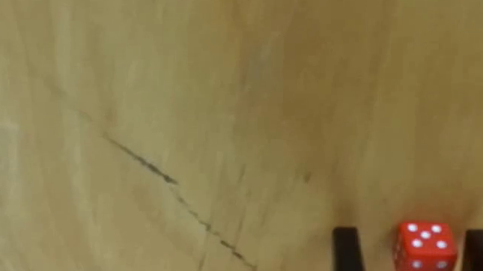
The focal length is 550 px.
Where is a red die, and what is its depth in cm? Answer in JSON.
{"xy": [426, 254], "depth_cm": 16.3}
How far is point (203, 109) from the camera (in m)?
0.148
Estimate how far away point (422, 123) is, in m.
0.153
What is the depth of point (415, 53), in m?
0.141
